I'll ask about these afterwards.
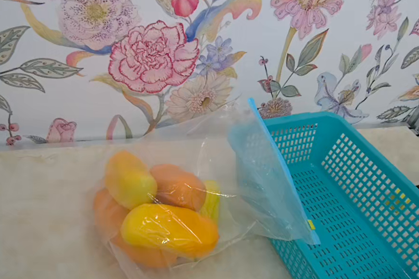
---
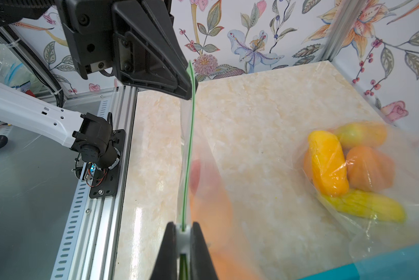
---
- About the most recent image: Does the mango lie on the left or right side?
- Right
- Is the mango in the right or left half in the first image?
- Left
